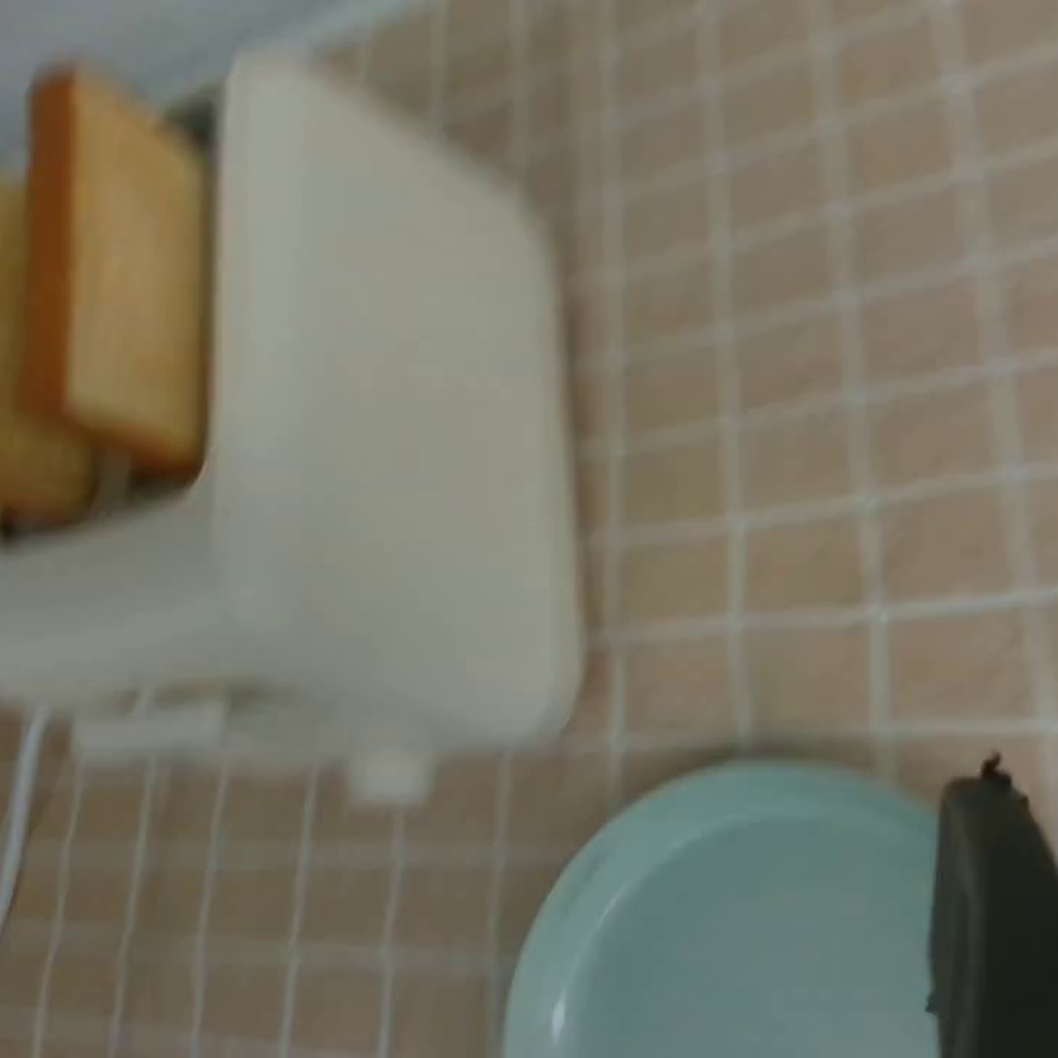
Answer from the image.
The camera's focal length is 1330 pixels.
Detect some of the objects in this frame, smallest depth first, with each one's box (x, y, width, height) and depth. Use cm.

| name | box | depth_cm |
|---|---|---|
| bread slice | [24, 68, 185, 407] | 37.0 |
| light green plate | [503, 764, 436, 294] | 41.3 |

